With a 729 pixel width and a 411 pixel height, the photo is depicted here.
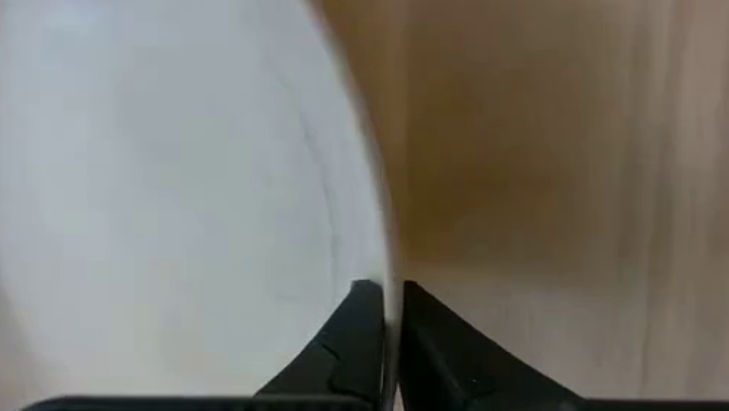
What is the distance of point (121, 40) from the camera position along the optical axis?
126 millimetres

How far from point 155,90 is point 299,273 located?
0.205ft

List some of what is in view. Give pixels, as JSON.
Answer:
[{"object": "cream-white plate", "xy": [127, 173]}]

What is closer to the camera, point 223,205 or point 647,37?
point 647,37

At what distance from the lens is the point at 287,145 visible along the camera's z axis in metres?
0.117

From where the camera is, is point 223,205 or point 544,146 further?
point 223,205

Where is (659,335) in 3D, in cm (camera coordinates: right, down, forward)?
(6.7, 2.9, 10.8)

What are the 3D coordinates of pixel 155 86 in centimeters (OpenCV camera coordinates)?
(-5.6, -3.2, 12.6)

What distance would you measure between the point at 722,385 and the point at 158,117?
0.152 m

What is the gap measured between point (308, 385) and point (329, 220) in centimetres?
6.0

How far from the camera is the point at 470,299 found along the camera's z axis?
0.395ft

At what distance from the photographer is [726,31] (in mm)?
92

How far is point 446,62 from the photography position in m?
0.108

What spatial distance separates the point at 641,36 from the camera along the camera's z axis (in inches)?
3.78

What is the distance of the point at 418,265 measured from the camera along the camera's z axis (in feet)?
0.401

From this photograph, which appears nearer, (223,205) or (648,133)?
(648,133)

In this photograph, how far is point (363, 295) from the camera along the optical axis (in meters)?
0.095

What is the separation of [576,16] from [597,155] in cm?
2.9
